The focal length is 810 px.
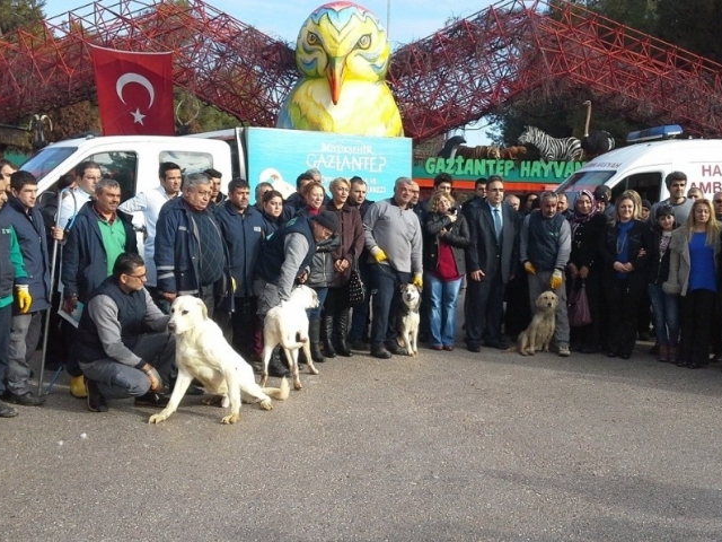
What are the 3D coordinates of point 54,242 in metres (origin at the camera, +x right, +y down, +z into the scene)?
(-2.79, -0.26, 7.46)

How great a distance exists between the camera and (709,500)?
4.61m

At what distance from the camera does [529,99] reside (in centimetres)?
2351

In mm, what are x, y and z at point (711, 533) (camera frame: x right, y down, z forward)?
(1828, 1370, 4140)

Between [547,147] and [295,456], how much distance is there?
64.4 ft

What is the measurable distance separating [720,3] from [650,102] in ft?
23.5

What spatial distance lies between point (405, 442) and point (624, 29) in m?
23.1

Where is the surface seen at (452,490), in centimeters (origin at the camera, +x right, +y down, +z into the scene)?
(54, 129, 472)

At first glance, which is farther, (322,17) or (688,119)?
(688,119)

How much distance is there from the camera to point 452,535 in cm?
407

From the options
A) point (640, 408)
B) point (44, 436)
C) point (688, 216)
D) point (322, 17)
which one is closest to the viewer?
point (44, 436)

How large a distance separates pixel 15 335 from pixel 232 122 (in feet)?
116

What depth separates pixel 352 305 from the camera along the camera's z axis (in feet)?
28.2

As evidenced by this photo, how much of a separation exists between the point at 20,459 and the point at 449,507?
2744 mm

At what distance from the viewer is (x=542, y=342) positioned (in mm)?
9029

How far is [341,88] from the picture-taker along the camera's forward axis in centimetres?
1706

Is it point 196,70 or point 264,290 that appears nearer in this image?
point 264,290

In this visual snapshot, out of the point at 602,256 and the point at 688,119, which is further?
the point at 688,119

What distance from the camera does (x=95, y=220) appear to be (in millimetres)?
6679

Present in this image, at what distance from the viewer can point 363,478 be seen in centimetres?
492

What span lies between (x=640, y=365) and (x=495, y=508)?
4.73 meters

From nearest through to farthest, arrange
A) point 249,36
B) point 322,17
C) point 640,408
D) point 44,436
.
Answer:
1. point 44,436
2. point 640,408
3. point 322,17
4. point 249,36

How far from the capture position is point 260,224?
7974mm
